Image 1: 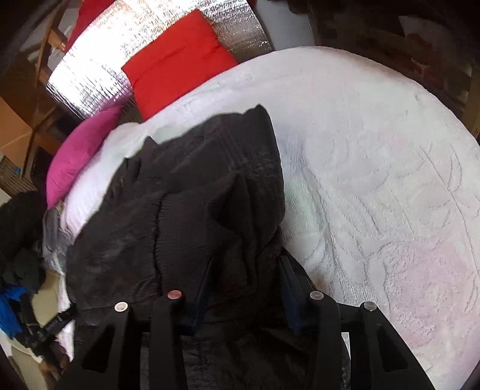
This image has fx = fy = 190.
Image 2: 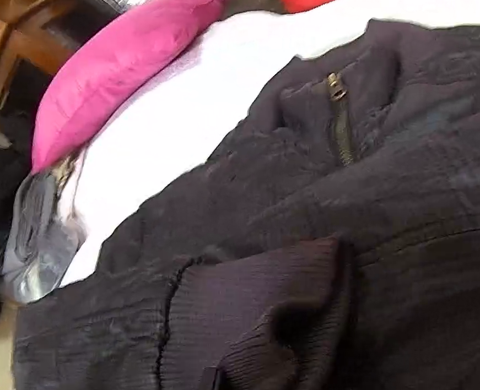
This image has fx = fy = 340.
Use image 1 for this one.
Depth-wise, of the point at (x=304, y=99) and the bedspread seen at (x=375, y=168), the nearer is the bedspread seen at (x=375, y=168).
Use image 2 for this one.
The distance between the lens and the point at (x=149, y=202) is 31.1 centimeters.
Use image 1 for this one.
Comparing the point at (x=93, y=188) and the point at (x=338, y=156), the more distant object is the point at (x=93, y=188).
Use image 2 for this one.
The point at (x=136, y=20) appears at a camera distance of 46.5 centimeters.
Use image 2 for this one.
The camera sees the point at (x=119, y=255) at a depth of 27.5 centimeters.
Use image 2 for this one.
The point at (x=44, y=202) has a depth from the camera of 58.3 centimeters.
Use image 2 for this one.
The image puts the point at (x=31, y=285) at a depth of 53.5 centimeters.
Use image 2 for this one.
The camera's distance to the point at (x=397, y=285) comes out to 9.9 centimeters.
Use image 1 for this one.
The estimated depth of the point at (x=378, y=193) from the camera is 12.0 centimeters.
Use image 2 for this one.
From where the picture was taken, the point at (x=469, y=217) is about 9.3 centimeters away.
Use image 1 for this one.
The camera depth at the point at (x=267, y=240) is 11.8 centimeters.
